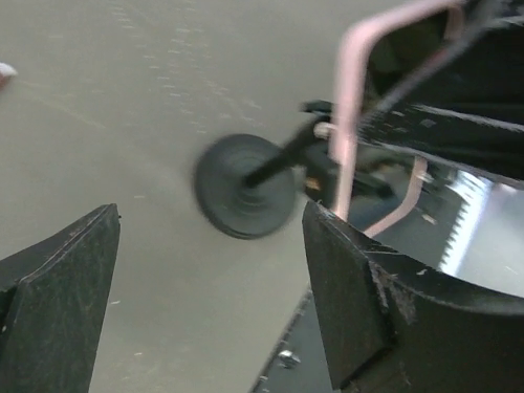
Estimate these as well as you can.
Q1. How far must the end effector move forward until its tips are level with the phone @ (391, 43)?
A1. 10.0 cm ahead.

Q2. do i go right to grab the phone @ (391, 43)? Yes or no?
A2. yes

